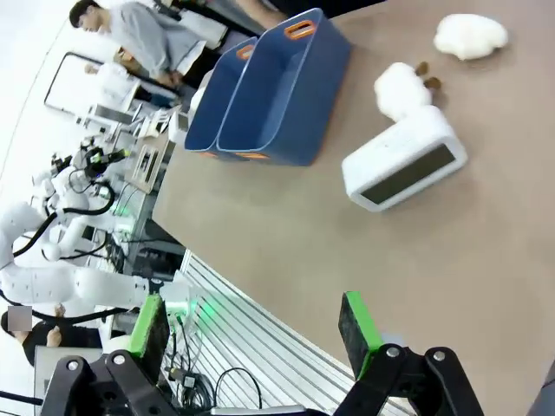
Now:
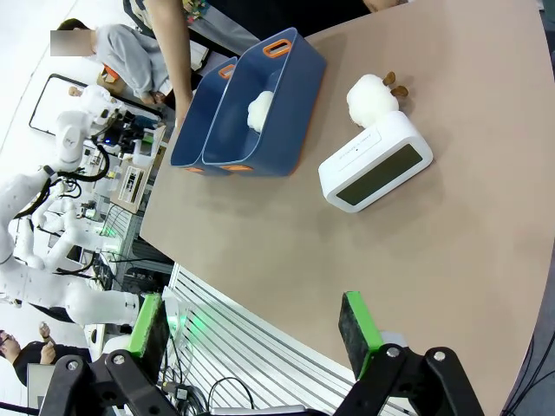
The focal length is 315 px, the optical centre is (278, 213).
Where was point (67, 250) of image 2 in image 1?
[80, 231]
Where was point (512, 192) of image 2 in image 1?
[548, 204]
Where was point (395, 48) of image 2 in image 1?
[427, 36]
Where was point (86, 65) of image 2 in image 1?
[102, 43]
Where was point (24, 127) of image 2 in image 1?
[39, 106]
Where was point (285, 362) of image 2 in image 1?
[296, 357]
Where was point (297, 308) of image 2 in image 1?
[311, 309]
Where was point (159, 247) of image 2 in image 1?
[170, 232]
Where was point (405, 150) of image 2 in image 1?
[438, 150]
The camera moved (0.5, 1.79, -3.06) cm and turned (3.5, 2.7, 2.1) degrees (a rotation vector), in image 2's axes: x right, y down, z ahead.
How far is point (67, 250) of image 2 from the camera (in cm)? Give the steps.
Same point in image 1: (80, 231)
Lens distortion: too large to triangulate
Depth ≈ 182.5 cm
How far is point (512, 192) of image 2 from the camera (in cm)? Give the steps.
Same point in image 1: (548, 204)
Lens distortion: too large to triangulate
Depth ≈ 27.1 cm
